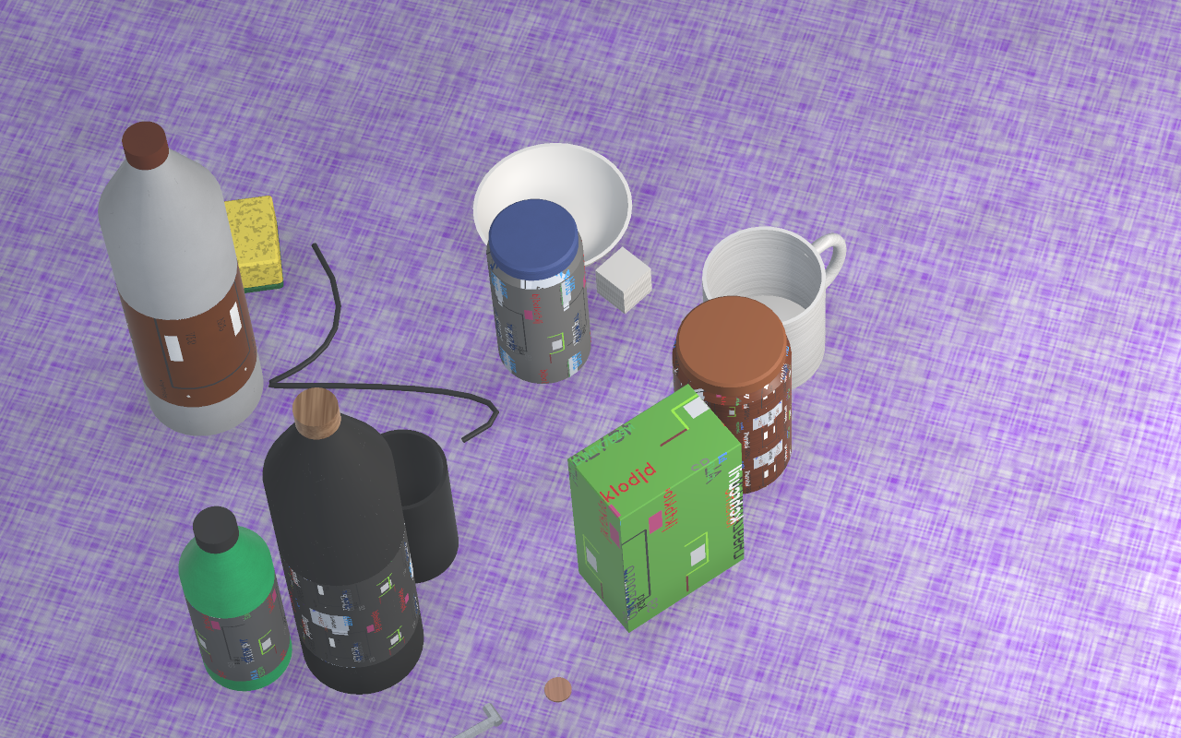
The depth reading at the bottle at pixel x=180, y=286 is 8.5 feet.
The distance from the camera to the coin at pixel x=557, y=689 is 8.6 feet.
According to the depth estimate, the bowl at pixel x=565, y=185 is 9.4 feet from the camera.
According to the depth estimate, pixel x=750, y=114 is 9.5 feet from the camera.
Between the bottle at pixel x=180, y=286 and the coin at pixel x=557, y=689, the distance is 1.3 feet.
